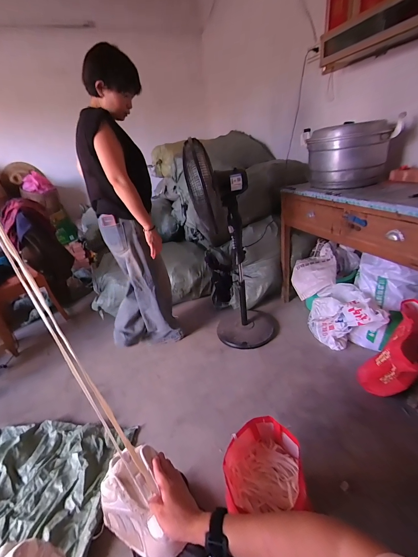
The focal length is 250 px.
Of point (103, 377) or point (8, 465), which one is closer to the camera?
point (8, 465)

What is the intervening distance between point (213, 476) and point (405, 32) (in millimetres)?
1912

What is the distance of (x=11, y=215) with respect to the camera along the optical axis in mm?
1650

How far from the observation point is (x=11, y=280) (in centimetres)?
190.4

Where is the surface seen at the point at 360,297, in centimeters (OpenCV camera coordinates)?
(78.2, 10.0, 130.9)

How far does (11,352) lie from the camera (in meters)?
1.687

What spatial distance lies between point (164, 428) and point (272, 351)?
71.4 cm

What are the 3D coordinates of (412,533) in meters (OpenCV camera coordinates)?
(0.561, 0.702, 0.700)

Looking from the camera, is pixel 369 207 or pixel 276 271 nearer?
pixel 369 207

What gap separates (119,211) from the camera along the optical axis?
1175mm

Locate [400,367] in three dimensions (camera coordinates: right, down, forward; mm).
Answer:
(685, 319, 911)

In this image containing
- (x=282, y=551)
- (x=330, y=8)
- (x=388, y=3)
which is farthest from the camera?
(x=330, y=8)

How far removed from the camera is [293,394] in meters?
1.196

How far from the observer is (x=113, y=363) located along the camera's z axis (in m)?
1.638

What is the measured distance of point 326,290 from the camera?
1.546 metres

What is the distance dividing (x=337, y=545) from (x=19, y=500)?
3.731ft

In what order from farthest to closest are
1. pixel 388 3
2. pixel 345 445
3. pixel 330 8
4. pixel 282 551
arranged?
pixel 330 8
pixel 388 3
pixel 345 445
pixel 282 551

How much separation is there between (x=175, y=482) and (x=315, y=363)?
104.4 cm

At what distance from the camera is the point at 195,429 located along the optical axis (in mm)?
1128

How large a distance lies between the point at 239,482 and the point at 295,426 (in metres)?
0.385

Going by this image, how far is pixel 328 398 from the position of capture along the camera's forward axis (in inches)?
43.24

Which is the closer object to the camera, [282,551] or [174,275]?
[282,551]

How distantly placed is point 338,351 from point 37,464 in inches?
58.25
